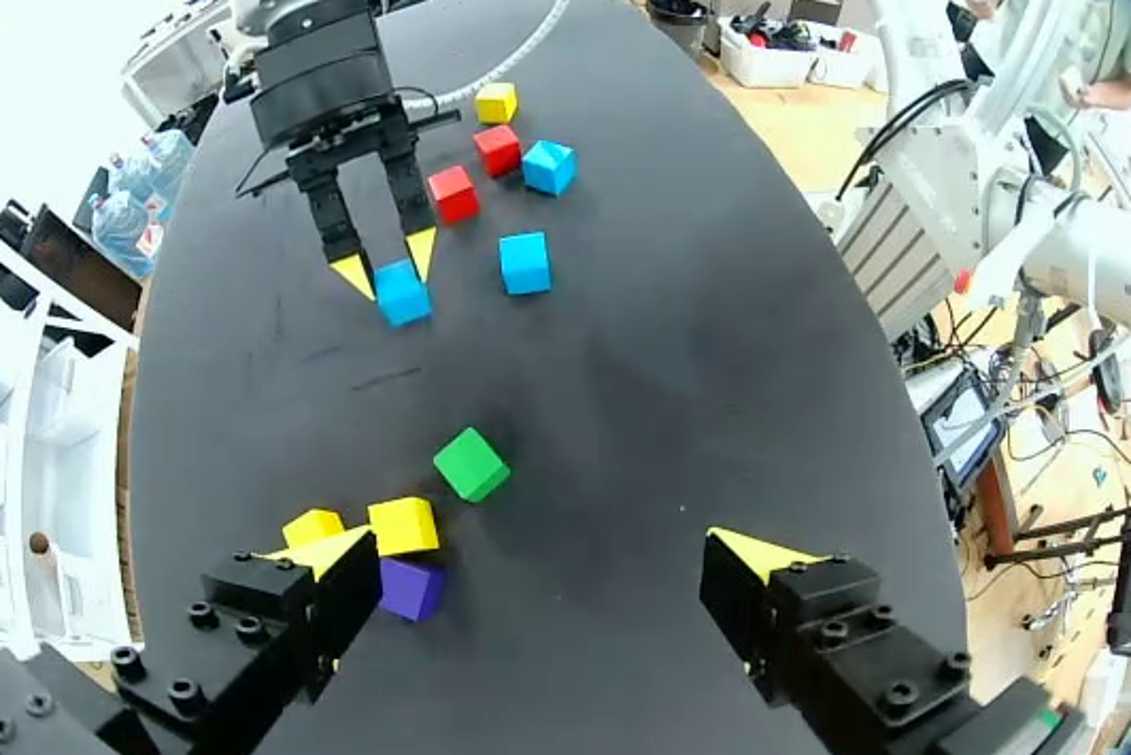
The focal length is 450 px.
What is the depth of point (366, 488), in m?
0.275
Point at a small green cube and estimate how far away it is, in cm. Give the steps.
Pixel: (473, 468)
Edge pixels: (451, 483), (492, 449)
Apparent size = √((492 − 451)² + (483 − 449)²) = 53 px
True size ≈ 3.1 cm
Depth = focal length × true size / apparent size = 450 × 3.1 / 53 = 26.3 cm
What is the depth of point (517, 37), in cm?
45.8
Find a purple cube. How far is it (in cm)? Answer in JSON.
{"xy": [413, 590], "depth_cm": 22.2}
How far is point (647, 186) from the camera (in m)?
0.341
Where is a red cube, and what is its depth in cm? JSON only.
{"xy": [449, 186], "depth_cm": 32.2}
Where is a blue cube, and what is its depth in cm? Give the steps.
Pixel: (526, 266)
Edge pixels: (521, 234), (529, 293)
Apparent size = √((529 − 521)² + (293 − 234)²) = 60 px
True size ≈ 4.1 cm
Depth = focal length × true size / apparent size = 450 × 4.1 / 60 = 30.7 cm
